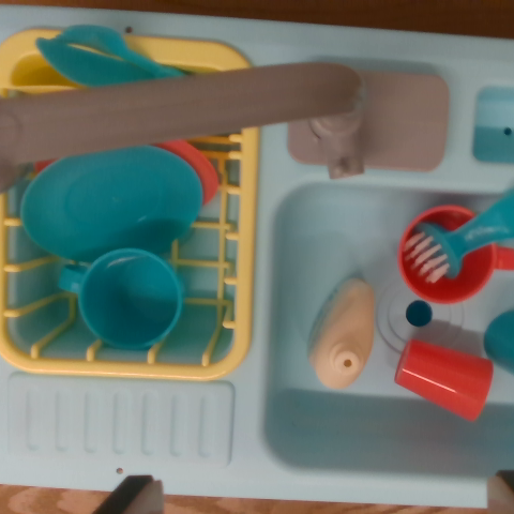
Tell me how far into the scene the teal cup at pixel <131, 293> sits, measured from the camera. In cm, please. 41.6 cm
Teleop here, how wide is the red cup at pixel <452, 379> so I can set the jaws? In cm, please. 3.5 cm
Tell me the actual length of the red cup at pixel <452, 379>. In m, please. 0.057 m
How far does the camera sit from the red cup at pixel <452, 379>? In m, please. 0.405 m
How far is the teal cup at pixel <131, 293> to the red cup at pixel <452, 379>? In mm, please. 209 mm
